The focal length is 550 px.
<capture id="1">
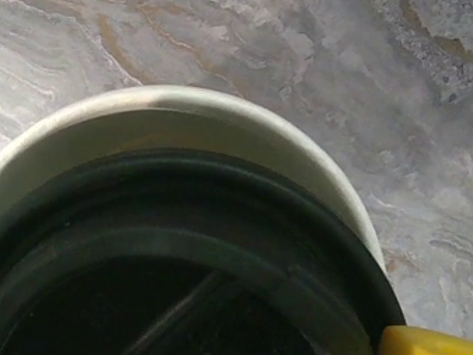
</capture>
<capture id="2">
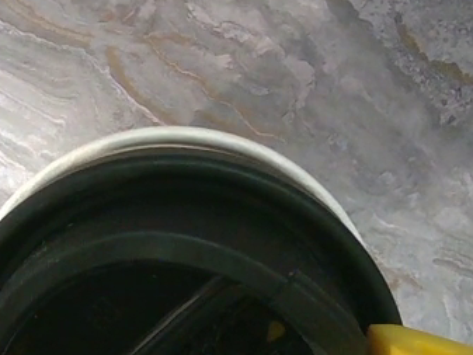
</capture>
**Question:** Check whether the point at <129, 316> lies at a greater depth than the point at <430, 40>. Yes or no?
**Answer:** no

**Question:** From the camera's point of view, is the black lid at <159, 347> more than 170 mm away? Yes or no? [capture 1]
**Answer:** no

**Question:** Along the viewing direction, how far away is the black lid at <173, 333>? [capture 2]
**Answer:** 90 mm

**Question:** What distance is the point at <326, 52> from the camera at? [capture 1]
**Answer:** 196 mm

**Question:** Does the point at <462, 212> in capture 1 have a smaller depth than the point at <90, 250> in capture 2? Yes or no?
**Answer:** no

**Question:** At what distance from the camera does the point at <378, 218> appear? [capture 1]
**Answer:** 206 mm

